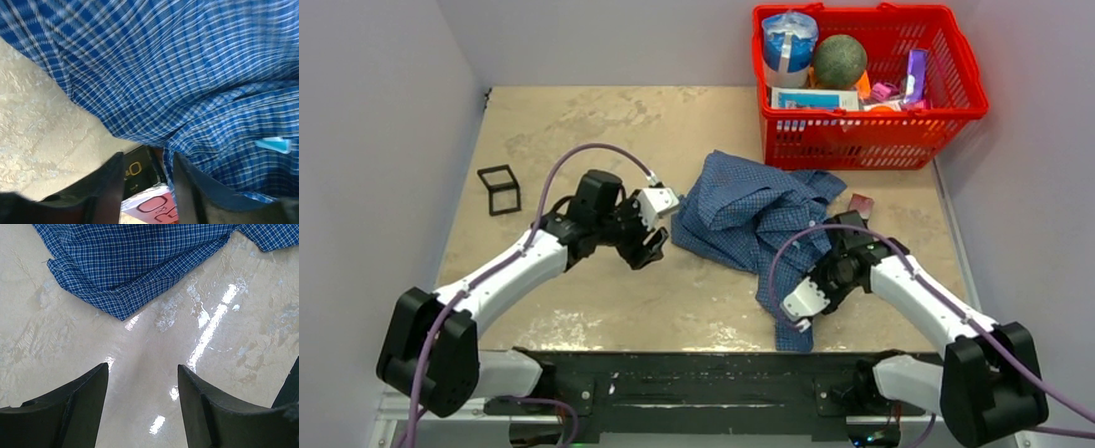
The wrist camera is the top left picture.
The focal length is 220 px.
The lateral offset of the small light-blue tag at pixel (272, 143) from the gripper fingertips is 3 in right.
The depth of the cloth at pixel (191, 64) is 5 in.
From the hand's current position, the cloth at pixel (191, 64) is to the right.
